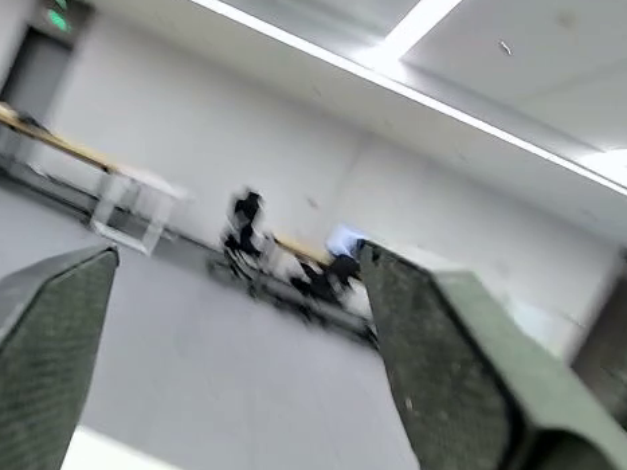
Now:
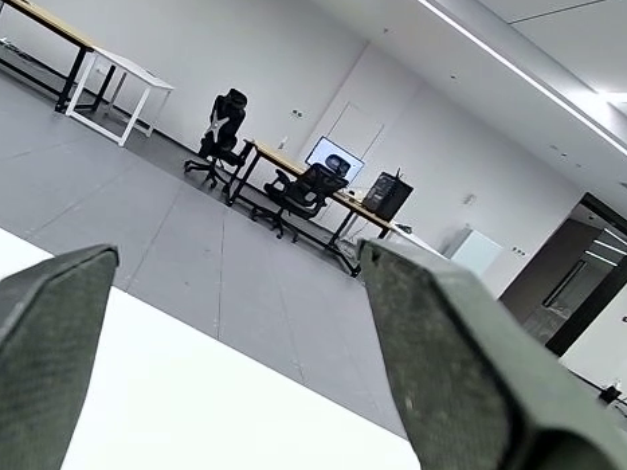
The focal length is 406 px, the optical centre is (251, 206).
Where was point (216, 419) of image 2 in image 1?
out of view
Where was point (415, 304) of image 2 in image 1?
on the gripper
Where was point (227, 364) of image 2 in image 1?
out of view
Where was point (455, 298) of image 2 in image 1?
on the gripper
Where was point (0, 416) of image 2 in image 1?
on the gripper
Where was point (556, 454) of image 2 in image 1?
on the gripper
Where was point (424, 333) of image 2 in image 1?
on the gripper
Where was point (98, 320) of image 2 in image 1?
on the gripper
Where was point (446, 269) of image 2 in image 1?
on the gripper
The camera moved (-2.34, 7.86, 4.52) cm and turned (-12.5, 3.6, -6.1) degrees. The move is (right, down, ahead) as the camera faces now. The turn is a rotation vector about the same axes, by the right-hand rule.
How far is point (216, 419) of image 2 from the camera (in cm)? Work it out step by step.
Match in image 1: out of view, so can't triangulate
Estimated depth ≈ 34.9 cm
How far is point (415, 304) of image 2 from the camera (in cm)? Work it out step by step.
Match in image 1: it moves with the camera, so can't triangulate
Estimated depth ≈ 7.0 cm
